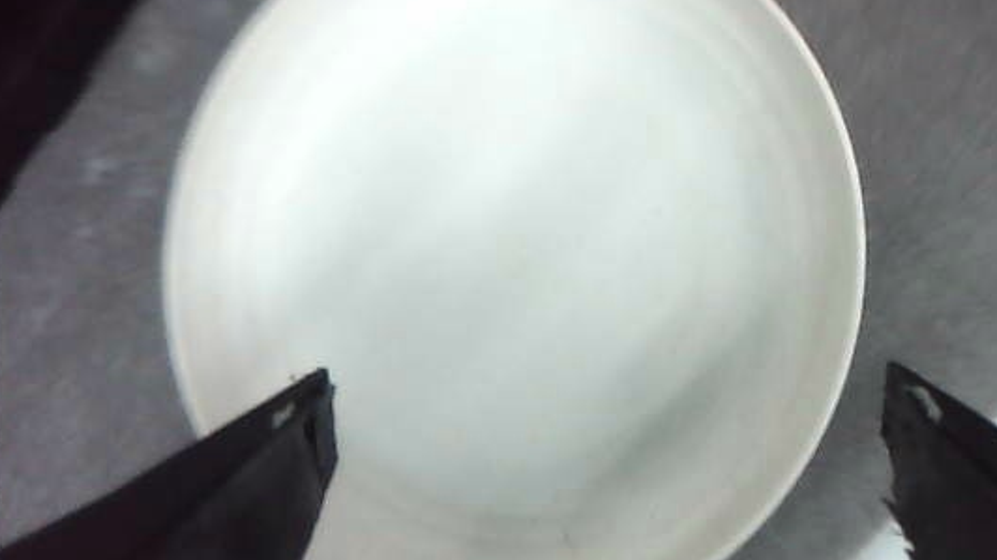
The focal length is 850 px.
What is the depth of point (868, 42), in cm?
24.1
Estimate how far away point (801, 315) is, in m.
0.224
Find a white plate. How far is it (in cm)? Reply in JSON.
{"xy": [518, 171], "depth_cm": 25.9}
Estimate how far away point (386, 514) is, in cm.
24.9
